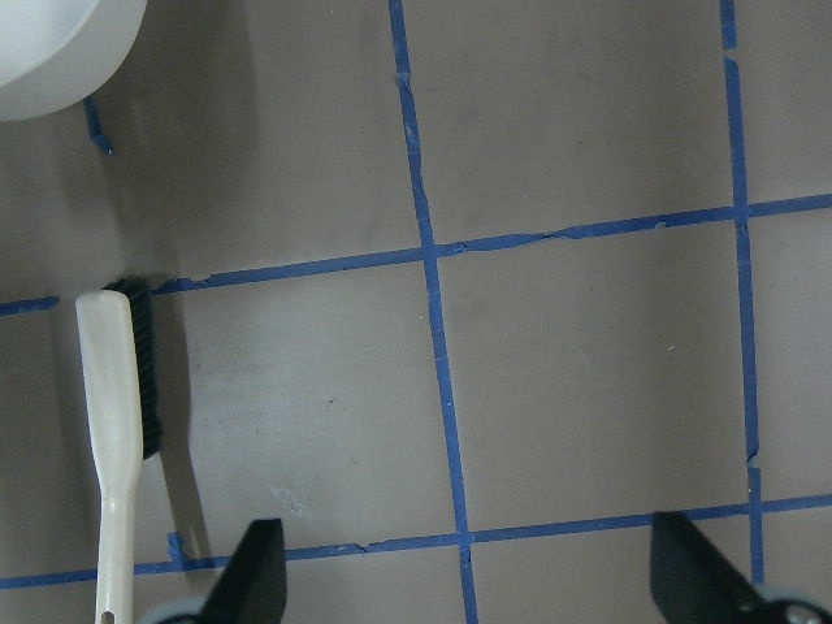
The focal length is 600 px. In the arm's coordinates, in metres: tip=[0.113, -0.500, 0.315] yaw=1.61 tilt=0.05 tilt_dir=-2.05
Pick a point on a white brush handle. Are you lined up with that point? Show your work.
White brush handle: at (105, 324)
Where the gripper would land: (454, 350)
Gap right in the image ≈ -0.248 m
Gap up in the image ≈ 0.031 m
Image right, in the arm's axes = (cos(yaw), sin(yaw)) = (cos(1.61), sin(1.61)) = (-0.039, 0.999)
Image up, in the arm's axes = (-sin(yaw), cos(yaw)) = (-0.999, -0.039)
Move = gap right * image right + gap up * image up = -0.248 * (-0.039, 0.999) + 0.031 * (-0.999, -0.039) = (-0.021, -0.249) m
New position = tip + move = (0.113, -0.500) + (-0.021, -0.249) = (0.092, -0.749) m
Distance to move = sqrt((-0.021)^2 + (-0.249)^2) = 0.250 m
Lined up (within 0.02 m)? 0.250 >= 0.02, so no
